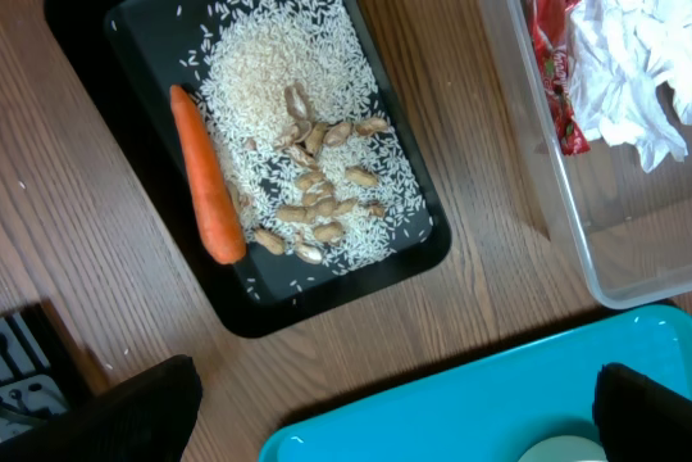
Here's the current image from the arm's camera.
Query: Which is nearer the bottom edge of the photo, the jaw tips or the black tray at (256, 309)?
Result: The jaw tips are closer to the bottom edge than the black tray at (256, 309).
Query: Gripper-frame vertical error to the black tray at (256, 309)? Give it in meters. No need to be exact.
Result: The gripper should go 0.14 meters down.
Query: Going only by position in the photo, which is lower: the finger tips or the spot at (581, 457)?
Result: In the photo, the spot at (581, 457) appears lower than the finger tips.
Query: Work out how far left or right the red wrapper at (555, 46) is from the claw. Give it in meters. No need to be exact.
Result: Should be 0.10 meters to the right.
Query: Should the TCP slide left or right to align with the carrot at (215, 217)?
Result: That's left.
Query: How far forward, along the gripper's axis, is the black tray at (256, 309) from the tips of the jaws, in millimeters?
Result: 215 millimeters.
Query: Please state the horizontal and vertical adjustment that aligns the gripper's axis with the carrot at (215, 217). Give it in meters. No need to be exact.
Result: It's 0.14 meters to the left and 0.05 meters down in the gripper's frame.
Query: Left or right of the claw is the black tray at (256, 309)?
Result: Left for the black tray at (256, 309).
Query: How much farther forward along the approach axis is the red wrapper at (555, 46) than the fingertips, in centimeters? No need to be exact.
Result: Around 23 centimeters to go.
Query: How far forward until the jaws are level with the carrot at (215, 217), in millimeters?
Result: Still 210 millimeters.
